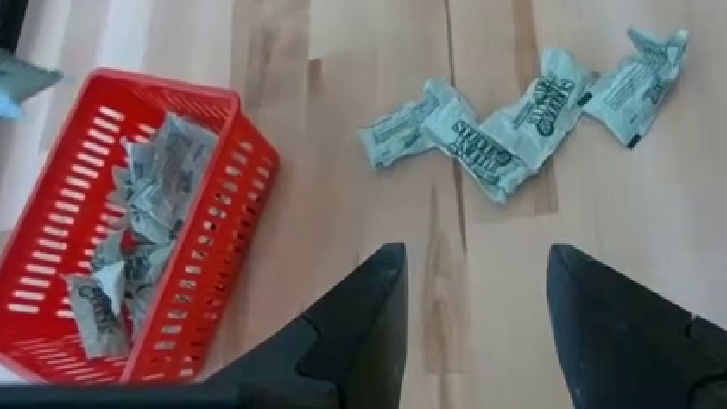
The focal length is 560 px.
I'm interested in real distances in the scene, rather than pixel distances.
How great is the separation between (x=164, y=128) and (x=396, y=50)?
12.7cm

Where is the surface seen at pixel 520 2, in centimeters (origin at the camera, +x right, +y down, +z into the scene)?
(8.0, -10.3, 27.2)

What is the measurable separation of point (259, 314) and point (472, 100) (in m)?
0.151

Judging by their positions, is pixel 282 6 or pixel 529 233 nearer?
pixel 529 233

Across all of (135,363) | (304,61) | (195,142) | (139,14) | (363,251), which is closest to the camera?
(135,363)

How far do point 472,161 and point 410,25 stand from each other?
0.095 m

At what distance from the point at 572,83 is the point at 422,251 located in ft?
0.338

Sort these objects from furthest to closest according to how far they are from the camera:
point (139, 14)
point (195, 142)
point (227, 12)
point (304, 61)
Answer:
point (139, 14) → point (227, 12) → point (304, 61) → point (195, 142)

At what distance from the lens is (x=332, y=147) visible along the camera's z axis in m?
0.301

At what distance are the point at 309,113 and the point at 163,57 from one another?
0.437 ft

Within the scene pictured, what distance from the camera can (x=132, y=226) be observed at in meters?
0.325

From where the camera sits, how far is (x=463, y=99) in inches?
10.51

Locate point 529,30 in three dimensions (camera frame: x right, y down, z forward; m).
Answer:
(0.082, -0.086, 0.266)

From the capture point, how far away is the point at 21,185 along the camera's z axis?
16.22 inches

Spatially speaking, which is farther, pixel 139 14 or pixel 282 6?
pixel 139 14

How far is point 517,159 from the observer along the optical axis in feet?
0.800

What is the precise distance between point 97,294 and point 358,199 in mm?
144

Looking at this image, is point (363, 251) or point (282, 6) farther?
point (282, 6)

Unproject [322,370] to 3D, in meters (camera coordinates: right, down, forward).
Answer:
(-0.004, 0.018, 0.063)

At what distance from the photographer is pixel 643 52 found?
225 mm

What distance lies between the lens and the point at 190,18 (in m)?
0.382

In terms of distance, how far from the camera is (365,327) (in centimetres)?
7.2

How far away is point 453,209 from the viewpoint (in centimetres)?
25.9
